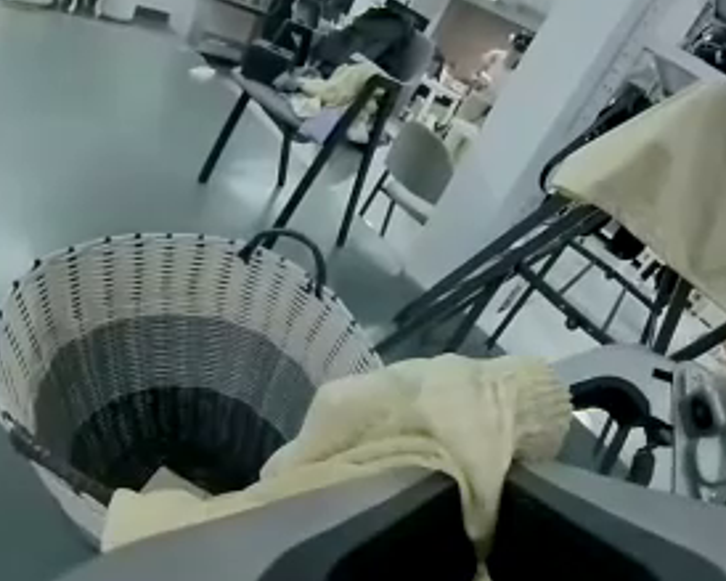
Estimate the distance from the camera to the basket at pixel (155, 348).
62.9 cm or so.
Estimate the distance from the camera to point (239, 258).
58.2 cm or so.
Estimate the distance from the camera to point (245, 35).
368.1 cm or so.
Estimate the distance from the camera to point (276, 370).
65.4 cm or so.
